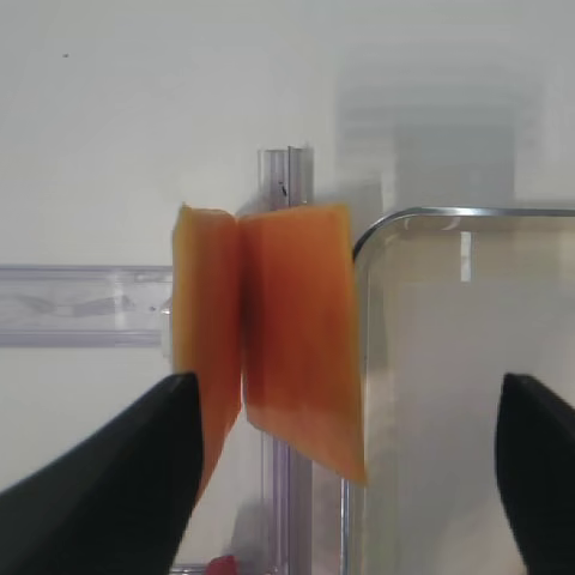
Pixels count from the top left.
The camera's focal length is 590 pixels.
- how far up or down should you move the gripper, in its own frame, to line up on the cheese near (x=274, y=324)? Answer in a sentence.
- The up/down offset of the cheese near (x=274, y=324) from the tool axis, in the end effector's frame, is 23 mm down.
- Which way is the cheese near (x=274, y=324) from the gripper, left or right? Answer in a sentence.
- The cheese near (x=274, y=324) lies to the gripper's left.
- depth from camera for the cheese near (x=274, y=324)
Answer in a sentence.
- The cheese near (x=274, y=324) lies at roughly 200 mm from the camera.
